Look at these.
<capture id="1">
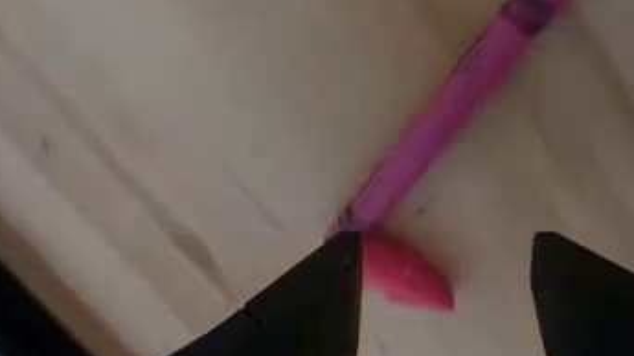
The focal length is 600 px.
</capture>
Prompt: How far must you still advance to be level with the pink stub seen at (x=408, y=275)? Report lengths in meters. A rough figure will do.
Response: 0.02 meters.

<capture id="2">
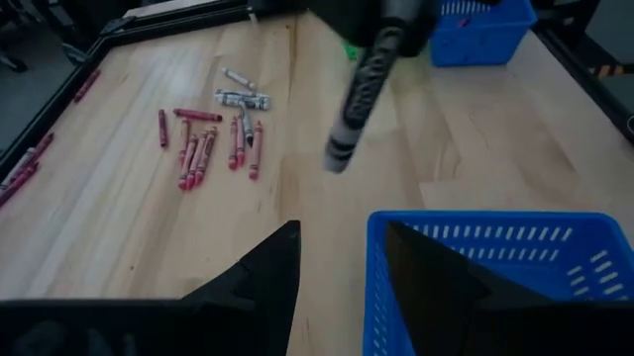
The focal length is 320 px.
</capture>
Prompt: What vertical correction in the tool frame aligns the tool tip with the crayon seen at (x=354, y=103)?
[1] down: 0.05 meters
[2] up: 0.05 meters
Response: [2]

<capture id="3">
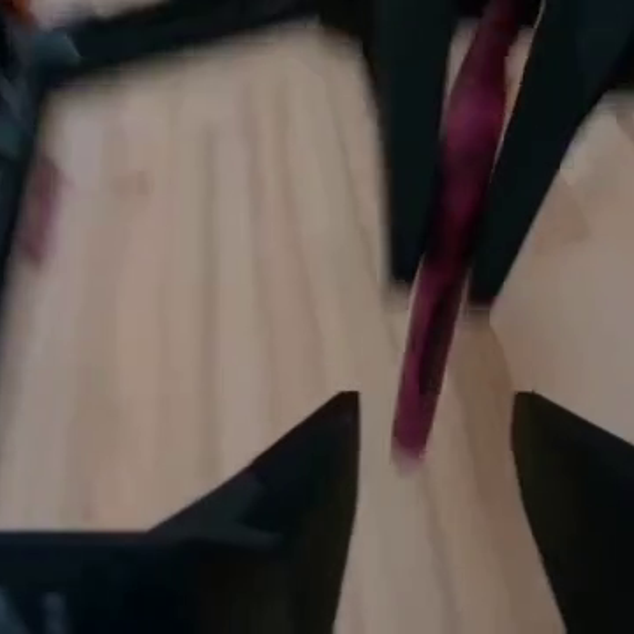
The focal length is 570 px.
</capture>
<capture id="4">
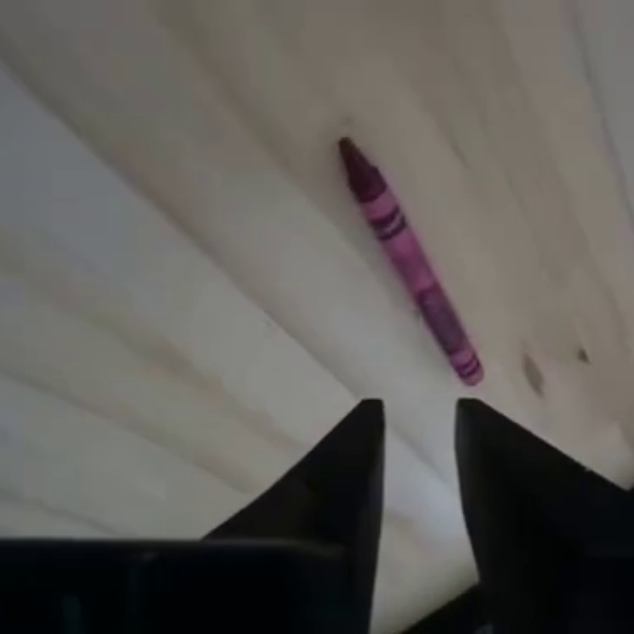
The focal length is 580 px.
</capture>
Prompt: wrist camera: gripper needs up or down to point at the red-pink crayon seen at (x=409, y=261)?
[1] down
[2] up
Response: [2]

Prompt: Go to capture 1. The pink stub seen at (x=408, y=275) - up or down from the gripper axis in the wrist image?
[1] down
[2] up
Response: [1]

